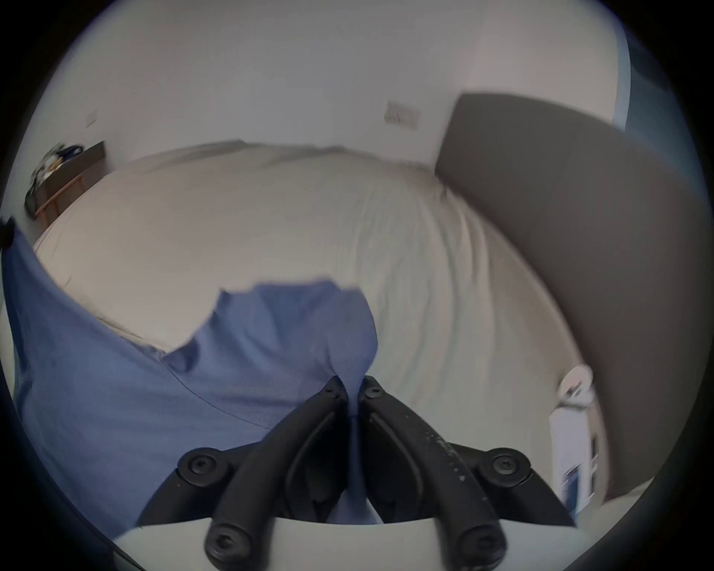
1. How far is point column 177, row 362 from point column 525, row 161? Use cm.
approx 85.0cm
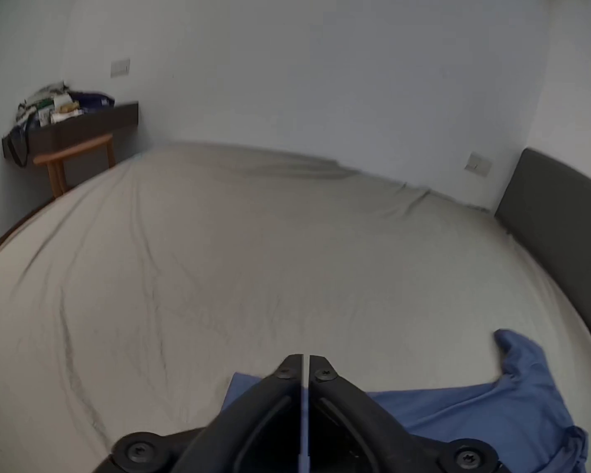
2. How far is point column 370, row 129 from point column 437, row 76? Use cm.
approx 46.4cm
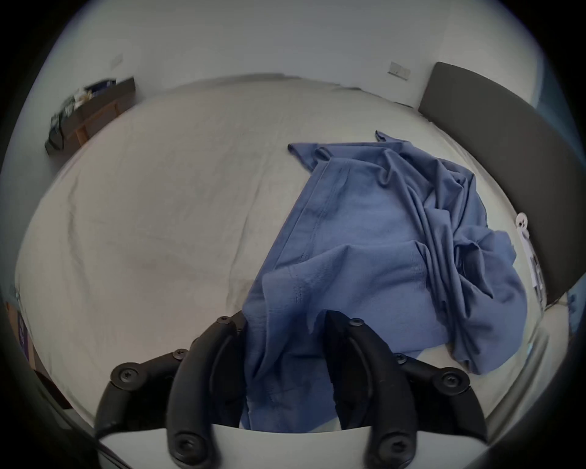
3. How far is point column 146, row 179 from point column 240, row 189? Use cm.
approx 16.9cm
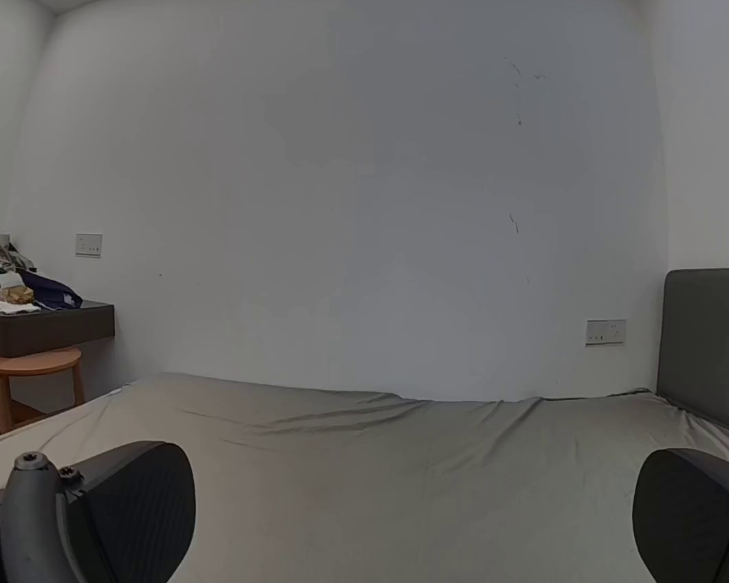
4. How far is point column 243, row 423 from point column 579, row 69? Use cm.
approx 177.8cm
